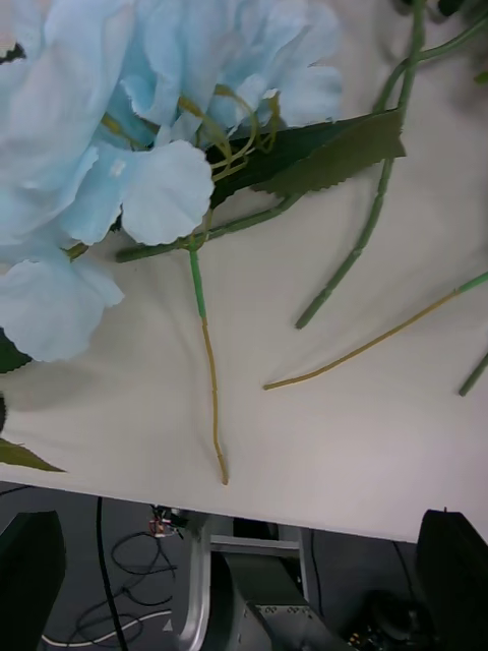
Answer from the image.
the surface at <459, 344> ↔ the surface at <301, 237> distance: 7 inches
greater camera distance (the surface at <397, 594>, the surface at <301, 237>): the surface at <397, 594>
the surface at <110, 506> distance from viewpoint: 45 inches
